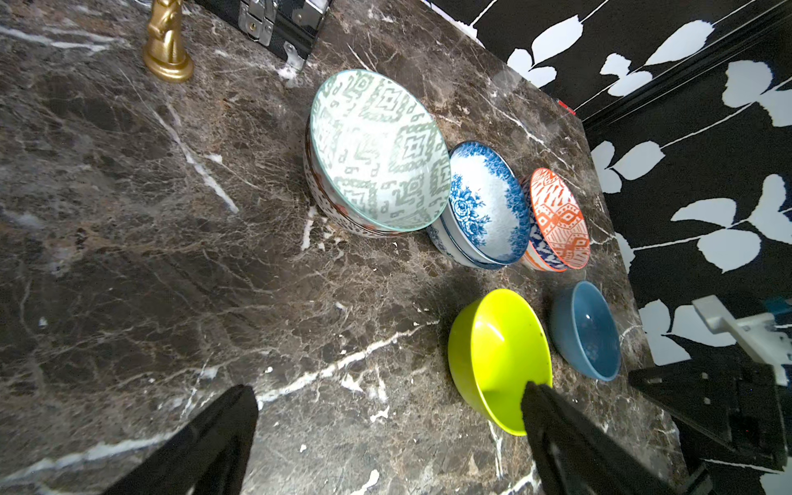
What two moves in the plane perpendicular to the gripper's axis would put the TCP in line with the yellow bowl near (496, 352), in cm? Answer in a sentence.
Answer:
Move the gripper 11 cm to the right and 14 cm down.
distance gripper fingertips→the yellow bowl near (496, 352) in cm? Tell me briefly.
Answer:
Close to 23 cm.
